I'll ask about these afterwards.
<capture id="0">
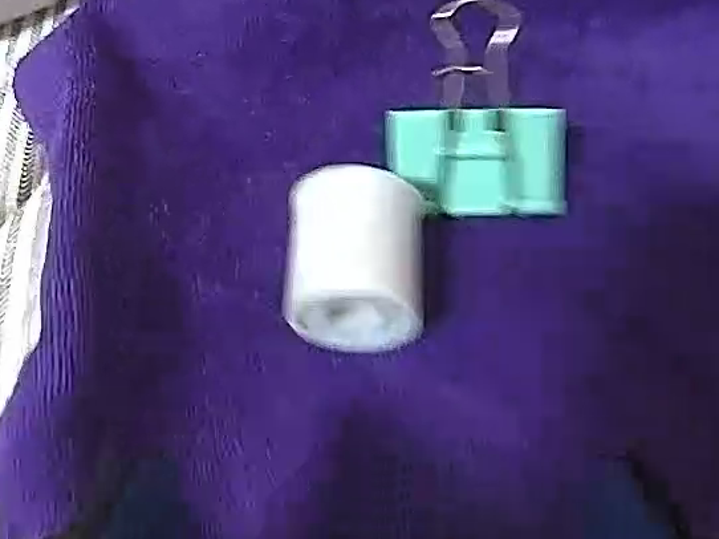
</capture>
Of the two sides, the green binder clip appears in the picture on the right.
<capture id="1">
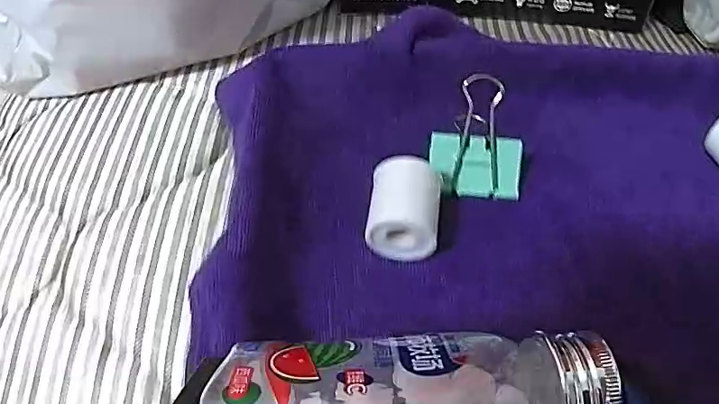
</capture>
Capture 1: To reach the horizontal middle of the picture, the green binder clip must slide left.
